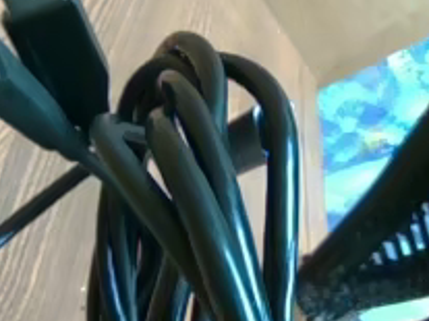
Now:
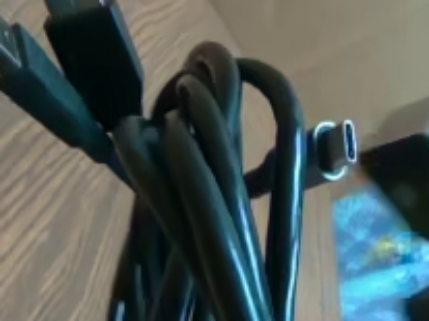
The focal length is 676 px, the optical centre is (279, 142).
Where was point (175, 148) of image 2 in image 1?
on the gripper
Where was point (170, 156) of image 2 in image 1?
on the gripper
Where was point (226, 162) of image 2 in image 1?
on the gripper
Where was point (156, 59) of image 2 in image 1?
out of view
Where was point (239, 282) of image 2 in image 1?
on the gripper
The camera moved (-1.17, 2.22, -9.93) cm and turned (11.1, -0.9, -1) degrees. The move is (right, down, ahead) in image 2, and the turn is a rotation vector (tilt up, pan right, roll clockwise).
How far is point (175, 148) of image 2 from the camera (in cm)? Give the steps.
In image 1: it moves with the camera, so can't triangulate
Depth by eye ≈ 9.0 cm
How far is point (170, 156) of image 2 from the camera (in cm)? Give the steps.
In image 1: it moves with the camera, so can't triangulate
Depth by eye ≈ 9.0 cm
